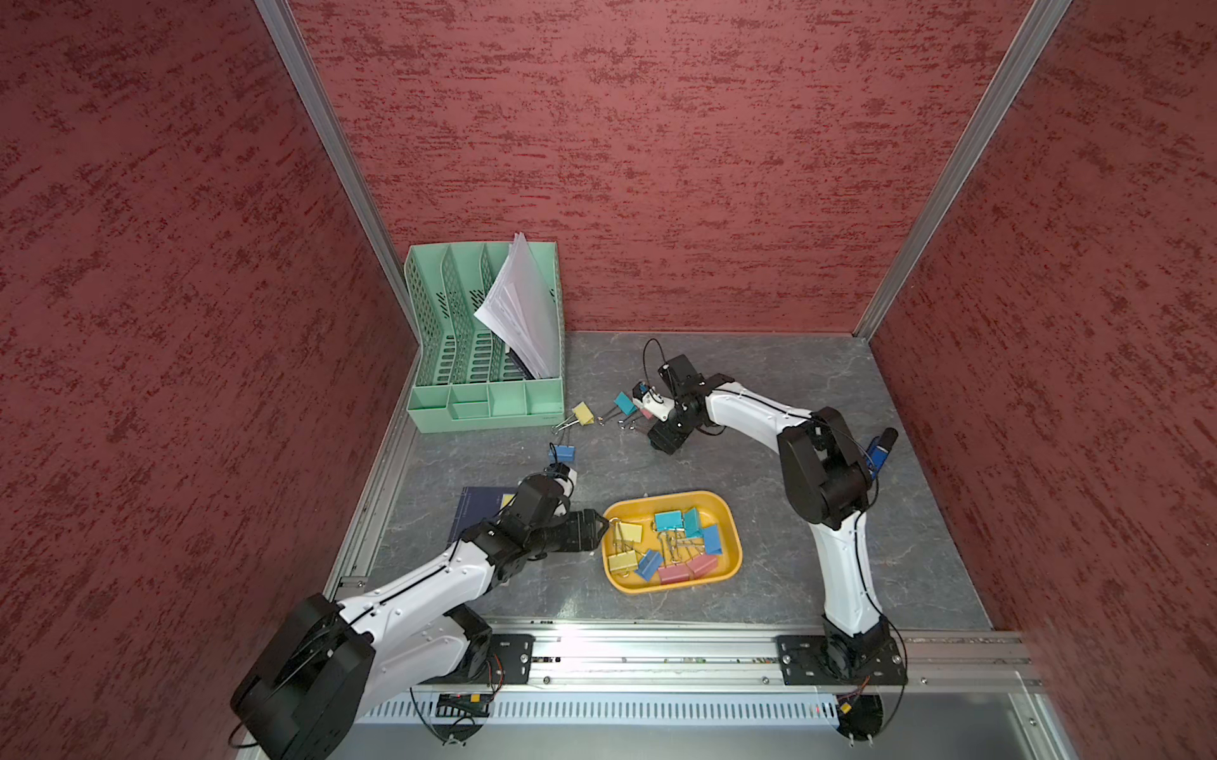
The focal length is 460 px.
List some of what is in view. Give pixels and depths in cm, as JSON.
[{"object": "yellow plastic storage box", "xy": [670, 542], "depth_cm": 87.8}, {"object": "olive yellow binder clip", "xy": [627, 532], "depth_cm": 86.7}, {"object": "yellow binder clip", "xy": [620, 560], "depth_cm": 83.5}, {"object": "teal binder clip", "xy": [693, 517], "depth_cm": 88.6}, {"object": "pink binder clip", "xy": [703, 565], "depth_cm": 83.1}, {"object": "teal white binder clip", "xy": [665, 522], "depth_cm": 89.1}]
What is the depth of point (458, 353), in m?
1.09
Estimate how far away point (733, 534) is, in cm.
83.3
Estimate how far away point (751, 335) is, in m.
1.24
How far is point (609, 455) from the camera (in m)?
1.00
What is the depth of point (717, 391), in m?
0.74
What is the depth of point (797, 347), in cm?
121.7
